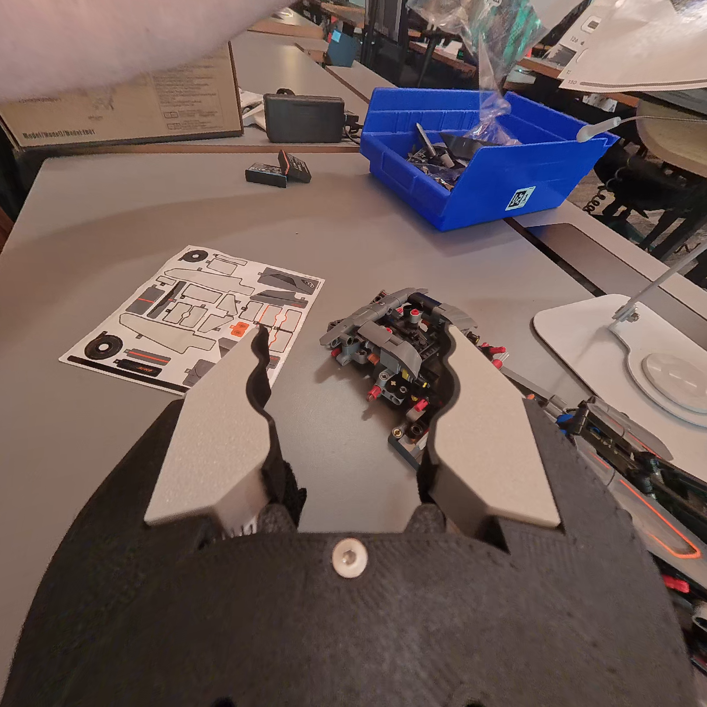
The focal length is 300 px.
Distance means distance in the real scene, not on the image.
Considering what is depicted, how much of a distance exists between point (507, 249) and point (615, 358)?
0.184 meters

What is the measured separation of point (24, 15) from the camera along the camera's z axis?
7.07 inches

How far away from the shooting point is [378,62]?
2.113 m

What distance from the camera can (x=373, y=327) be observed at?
21.4 centimetres

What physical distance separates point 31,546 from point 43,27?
0.307 meters

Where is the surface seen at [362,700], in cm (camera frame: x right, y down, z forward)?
(0.1, 4.3, 3.6)

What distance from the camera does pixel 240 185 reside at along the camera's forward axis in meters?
0.406

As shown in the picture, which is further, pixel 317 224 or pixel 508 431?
pixel 317 224

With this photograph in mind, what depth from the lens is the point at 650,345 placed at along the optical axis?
29.8 centimetres

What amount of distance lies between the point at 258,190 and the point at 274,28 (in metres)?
1.390

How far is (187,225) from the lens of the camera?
13.13 inches

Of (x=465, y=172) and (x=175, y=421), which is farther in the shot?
(x=465, y=172)

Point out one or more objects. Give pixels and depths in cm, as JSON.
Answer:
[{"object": "grey table", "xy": [115, 214], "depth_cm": 32.9}, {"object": "white sticker sheet", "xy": [183, 317], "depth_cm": 25.4}]

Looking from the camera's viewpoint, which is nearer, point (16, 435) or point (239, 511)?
point (239, 511)

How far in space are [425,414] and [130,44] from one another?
33.5 cm

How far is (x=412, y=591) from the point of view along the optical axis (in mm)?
46

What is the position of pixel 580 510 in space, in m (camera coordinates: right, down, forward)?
(0.046, 0.032, 0.060)

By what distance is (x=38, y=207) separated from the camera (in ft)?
1.043
